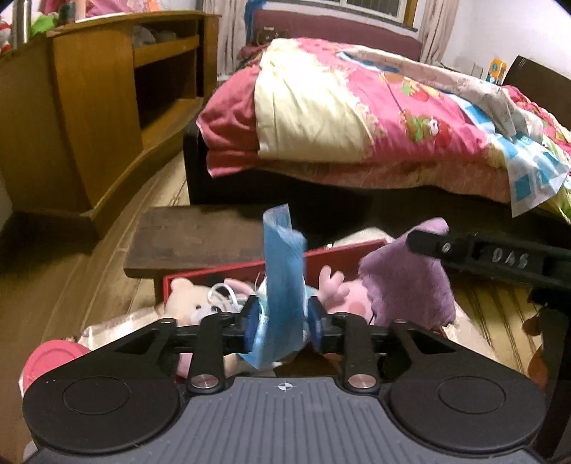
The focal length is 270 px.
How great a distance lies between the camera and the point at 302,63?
0.581 meters

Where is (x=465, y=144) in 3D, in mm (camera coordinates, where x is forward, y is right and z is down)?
(396, 342, -183)

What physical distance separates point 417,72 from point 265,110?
0.504m

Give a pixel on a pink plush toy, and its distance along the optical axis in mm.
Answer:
(335, 289), 236 mm

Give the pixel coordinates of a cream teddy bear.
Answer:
[186, 296]

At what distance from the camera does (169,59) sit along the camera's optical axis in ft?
3.391

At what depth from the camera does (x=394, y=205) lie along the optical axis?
20.24 inches

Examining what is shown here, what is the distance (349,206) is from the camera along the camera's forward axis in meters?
0.513

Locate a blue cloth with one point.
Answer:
(283,278)

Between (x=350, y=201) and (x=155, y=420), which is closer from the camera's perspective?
(x=155, y=420)

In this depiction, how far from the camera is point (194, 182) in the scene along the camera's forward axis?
45.7 centimetres

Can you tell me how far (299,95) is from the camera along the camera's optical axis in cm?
39.4

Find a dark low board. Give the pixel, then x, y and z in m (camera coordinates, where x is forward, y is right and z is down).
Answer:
[200,239], at (0.423, -0.138, -0.003)

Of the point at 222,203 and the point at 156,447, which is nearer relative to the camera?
the point at 156,447

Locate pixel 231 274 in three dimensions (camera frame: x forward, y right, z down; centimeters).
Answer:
(29.1, -5.9, 3.7)

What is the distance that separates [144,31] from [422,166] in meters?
0.984

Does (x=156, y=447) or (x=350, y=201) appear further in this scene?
(x=350, y=201)

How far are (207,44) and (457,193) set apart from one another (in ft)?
4.464

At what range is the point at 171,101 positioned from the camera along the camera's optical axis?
1229mm

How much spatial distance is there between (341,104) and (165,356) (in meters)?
0.430

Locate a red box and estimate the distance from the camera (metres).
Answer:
[342, 251], 0.333 metres

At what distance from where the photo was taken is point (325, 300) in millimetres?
234
